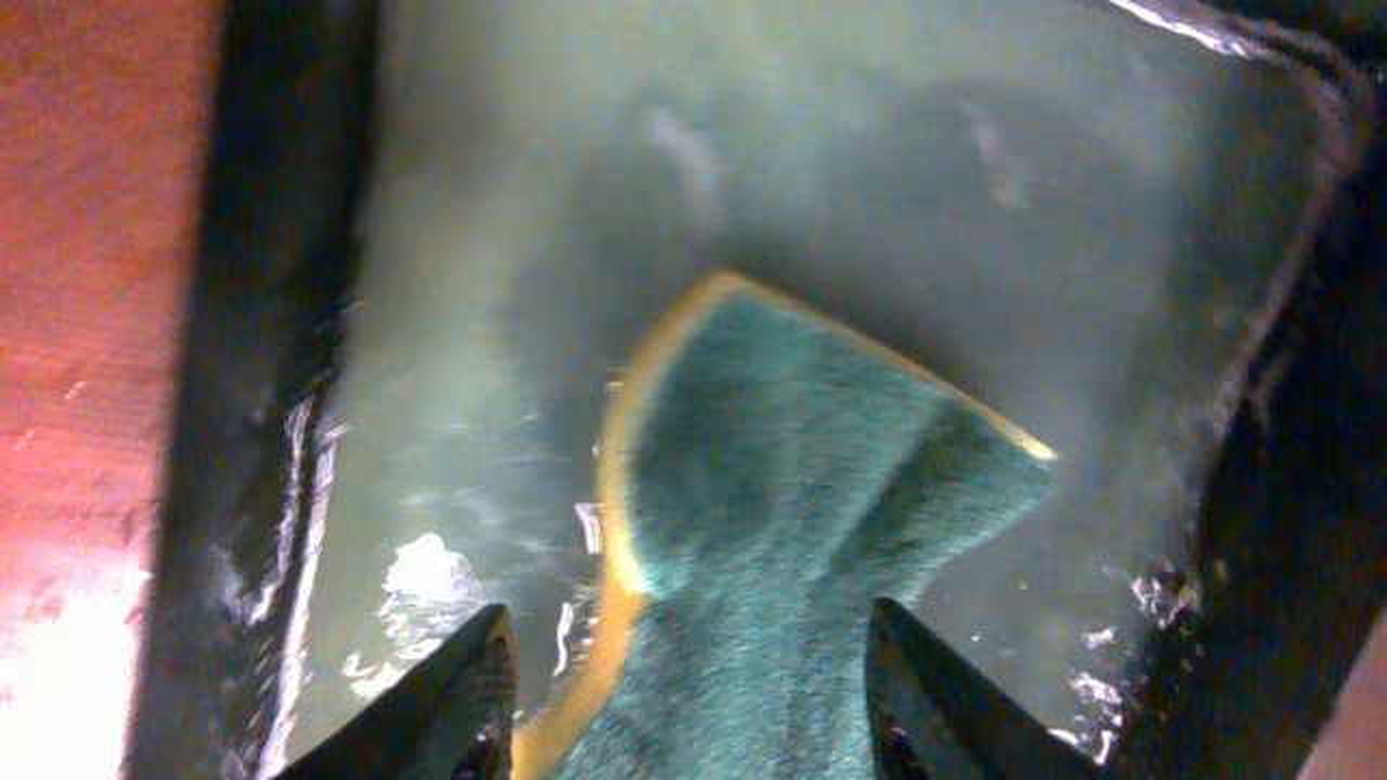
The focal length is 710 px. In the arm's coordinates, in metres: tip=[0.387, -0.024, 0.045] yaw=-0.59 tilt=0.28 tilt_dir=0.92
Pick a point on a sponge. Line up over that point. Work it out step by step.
Sponge: at (802, 521)
Going straight down, the gripper lands at: (686, 519)
Error right in the image: about 0.024 m
Error up in the image: about -0.001 m
Image right, in the arm's axes = (cos(yaw), sin(yaw)) = (cos(-0.59), sin(-0.59)) = (0.831, -0.556)
Image up, in the arm's axes = (-sin(yaw), cos(yaw)) = (0.556, 0.831)
Move = error right * image right + error up * image up = 0.024 * (0.831, -0.556) + (-0.001) * (0.556, 0.831) = (0.019, -0.014) m
Goal = tip + move = (0.387, -0.024) + (0.019, -0.014) = (0.406, -0.038) m
Length of the move = sqrt(0.019^2 + (-0.014)^2) = 0.024 m
Already lined up (within 0.02 m)? 0.024 >= 0.02, so no
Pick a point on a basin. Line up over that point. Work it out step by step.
Basin: at (867, 176)
Going straight down, the gripper lands at: (686, 519)
Error right in the image: about 0.035 m
Error up in the image: about 0.067 m
Image right, in the arm's axes = (cos(yaw), sin(yaw)) = (cos(-0.59), sin(-0.59)) = (0.831, -0.556)
Image up, in the arm's axes = (-sin(yaw), cos(yaw)) = (0.556, 0.831)
Move = error right * image right + error up * image up = 0.035 * (0.831, -0.556) + 0.067 * (0.556, 0.831) = (0.066, 0.036) m
Goal = tip + move = (0.387, -0.024) + (0.066, 0.036) = (0.453, 0.012) m
Length of the move = sqrt(0.066^2 + 0.036^2) = 0.075 m
Already lined up (within 0.02 m)? 0.075 >= 0.02, so no
